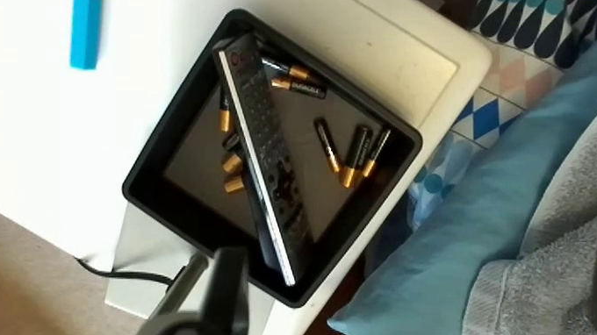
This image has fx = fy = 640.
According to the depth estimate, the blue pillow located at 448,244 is 49.3cm from the camera.
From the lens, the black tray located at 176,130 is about 50.9cm away.
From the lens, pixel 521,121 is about 50.1cm away.
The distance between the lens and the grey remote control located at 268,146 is 46.9cm.
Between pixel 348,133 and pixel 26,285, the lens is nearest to pixel 348,133.
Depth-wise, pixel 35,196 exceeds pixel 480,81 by 9.0cm.
